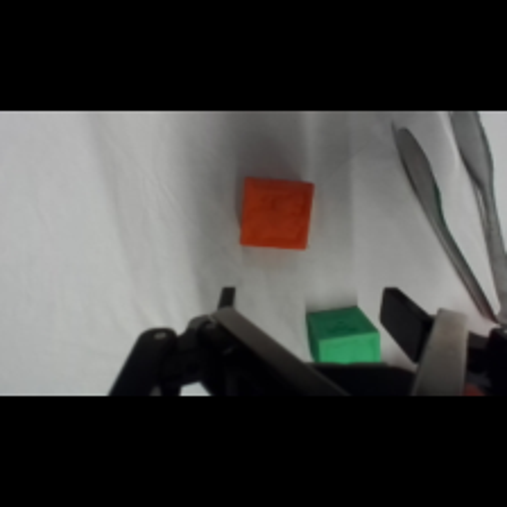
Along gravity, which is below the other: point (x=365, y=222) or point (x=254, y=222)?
Point (x=365, y=222)

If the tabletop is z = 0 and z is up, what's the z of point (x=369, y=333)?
~5.1 cm

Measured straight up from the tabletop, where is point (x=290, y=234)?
~4.9 cm

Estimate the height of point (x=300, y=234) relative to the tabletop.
~4.9 cm

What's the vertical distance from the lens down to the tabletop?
~27.3 cm

